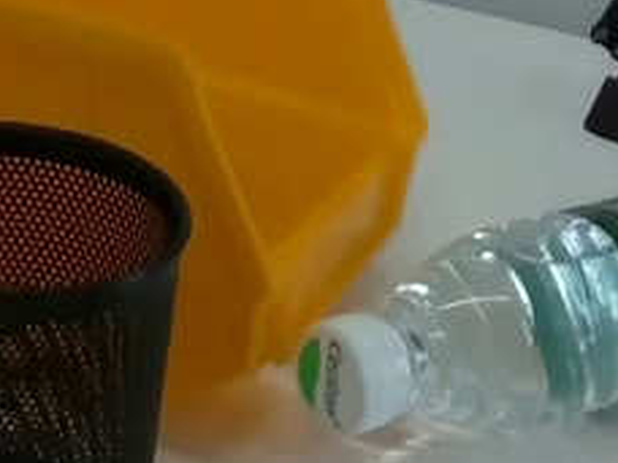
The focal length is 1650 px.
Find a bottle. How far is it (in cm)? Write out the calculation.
Location: (562, 312)
Endpoints: (530, 220), (575, 416)
Apparent size = √((575 - 530)² + (416 - 220)²) = 201 px
Physical size ≈ 5.7 cm
Distance from the camera = focal length × physical size / apparent size = 1650 × 5.7 / 201 = 46.8 cm
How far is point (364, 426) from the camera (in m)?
0.445
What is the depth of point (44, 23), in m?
0.427
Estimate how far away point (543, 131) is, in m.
0.708
